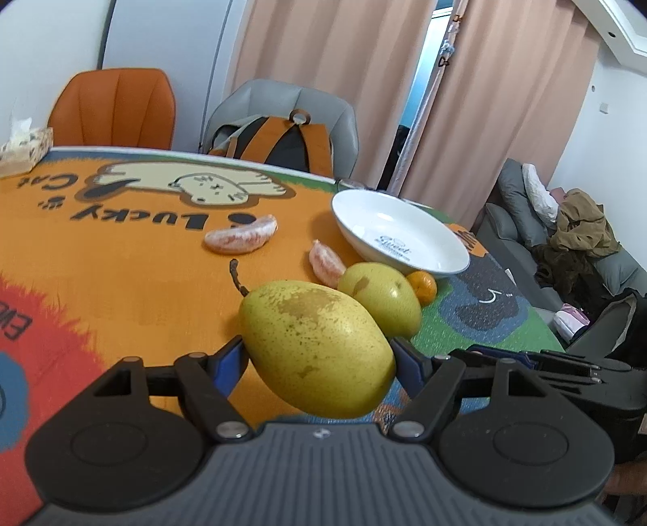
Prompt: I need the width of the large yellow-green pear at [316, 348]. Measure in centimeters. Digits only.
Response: 7.0

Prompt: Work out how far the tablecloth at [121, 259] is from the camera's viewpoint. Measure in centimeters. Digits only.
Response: 24.7

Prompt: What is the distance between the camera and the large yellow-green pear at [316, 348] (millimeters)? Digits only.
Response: 113

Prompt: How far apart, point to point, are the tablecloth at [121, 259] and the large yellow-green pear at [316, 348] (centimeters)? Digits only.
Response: 23.7

